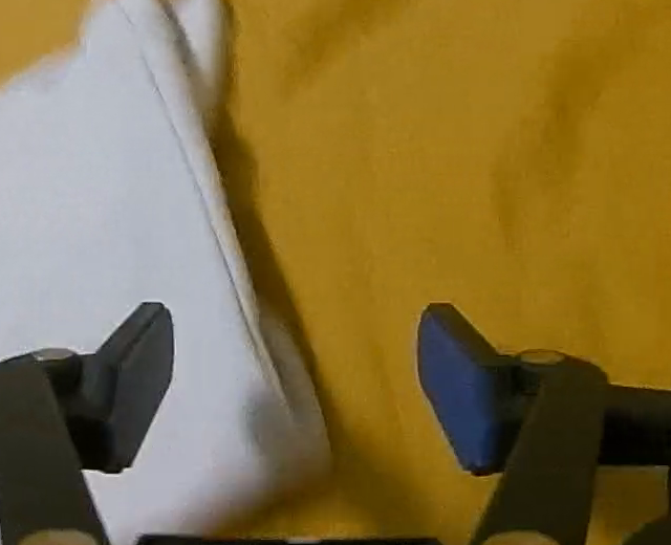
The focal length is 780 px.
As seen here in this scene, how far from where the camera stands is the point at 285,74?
28.5 cm

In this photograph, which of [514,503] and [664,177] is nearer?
[514,503]

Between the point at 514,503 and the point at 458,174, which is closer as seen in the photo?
the point at 514,503

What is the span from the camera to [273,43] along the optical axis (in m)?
0.300

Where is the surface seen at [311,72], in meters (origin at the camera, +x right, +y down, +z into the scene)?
(-0.008, -0.072, 0.278)

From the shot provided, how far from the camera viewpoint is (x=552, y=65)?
8.44 inches

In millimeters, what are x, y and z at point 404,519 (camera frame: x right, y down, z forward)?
(16, 58, 177)

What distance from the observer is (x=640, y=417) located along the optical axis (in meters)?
0.090

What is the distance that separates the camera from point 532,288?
189 millimetres

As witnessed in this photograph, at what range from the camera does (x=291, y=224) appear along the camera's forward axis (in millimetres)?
246

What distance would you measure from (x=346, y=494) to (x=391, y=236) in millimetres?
74

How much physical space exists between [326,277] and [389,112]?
5.8cm

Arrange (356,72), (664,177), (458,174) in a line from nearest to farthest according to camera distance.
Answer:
(664,177) → (458,174) → (356,72)

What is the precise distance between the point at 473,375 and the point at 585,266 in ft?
0.290

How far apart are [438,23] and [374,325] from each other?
0.110 m

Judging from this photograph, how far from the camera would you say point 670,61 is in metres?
0.196

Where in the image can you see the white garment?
(36,243)

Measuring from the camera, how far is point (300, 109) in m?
0.272
